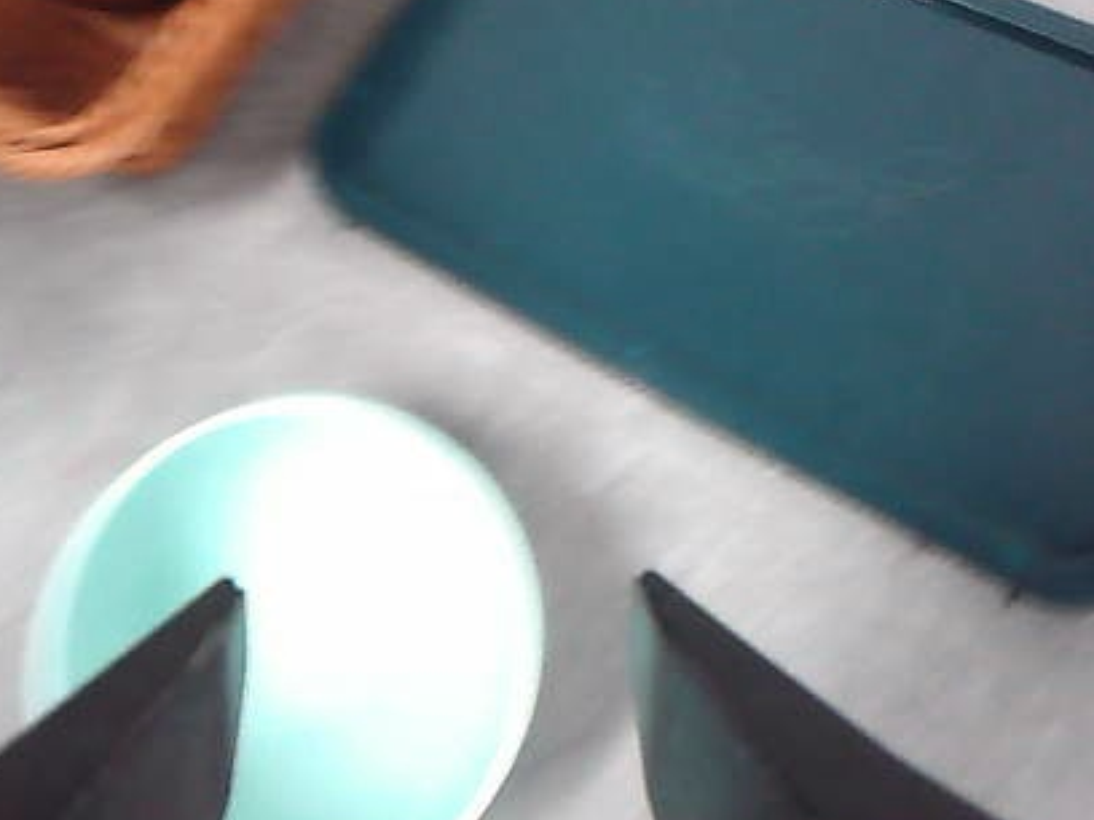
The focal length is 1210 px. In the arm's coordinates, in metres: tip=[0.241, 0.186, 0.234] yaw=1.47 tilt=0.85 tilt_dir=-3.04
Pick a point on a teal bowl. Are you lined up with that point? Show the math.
Teal bowl: at (376, 550)
Spot straight below the gripper: (617, 804)
Error right in the picture ≈ -0.063 m
Error up in the picture ≈ 0.066 m
Picture right, in the arm's axes = (cos(yaw), sin(yaw)) = (cos(1.47), sin(1.47)) = (0.101, 0.995)
Picture up, in the arm's axes = (-sin(yaw), cos(yaw)) = (-0.995, 0.101)
Move = error right × picture right + error up × picture up = -0.063 × (0.101, 0.995) + 0.066 × (-0.995, 0.101) = (-0.072, -0.056) m
New position = tip + move = (0.241, 0.186) + (-0.072, -0.056) = (0.169, 0.130) m
Distance to move = √((-0.072)² + (-0.056)²) = 0.091 m
Lined up (within 0.02 m)? 0.091 ≥ 0.02, so no
